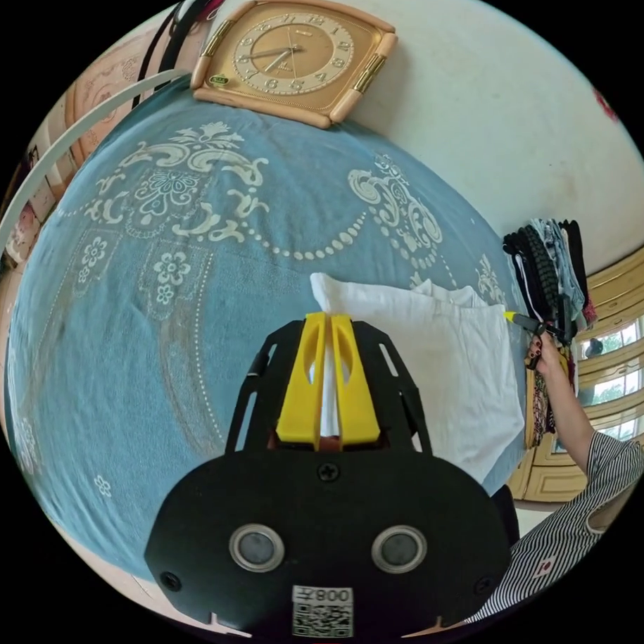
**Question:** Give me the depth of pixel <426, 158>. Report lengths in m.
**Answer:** approximately 0.626 metres

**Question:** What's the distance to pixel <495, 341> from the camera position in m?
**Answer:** approximately 0.489 metres

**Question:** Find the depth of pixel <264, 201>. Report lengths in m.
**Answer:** approximately 0.297 metres

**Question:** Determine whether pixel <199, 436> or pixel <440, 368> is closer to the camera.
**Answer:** pixel <199, 436>

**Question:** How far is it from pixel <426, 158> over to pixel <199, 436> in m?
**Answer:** approximately 1.154 metres

